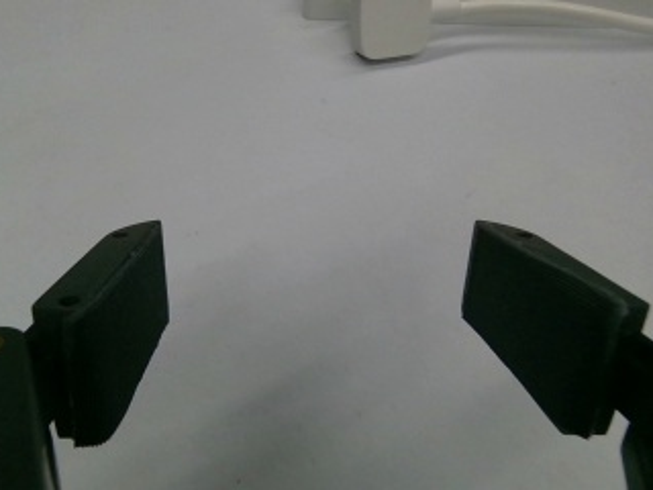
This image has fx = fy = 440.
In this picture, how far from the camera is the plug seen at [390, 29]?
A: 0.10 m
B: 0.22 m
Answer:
B
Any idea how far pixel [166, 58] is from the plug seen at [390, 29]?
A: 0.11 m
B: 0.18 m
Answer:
A
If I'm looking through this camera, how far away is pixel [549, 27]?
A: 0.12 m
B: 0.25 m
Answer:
B
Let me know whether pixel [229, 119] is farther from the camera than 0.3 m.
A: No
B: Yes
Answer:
A
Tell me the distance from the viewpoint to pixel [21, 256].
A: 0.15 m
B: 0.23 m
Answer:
A
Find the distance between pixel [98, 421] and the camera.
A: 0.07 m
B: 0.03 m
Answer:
A
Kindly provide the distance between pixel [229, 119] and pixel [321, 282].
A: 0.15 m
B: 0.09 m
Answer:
B
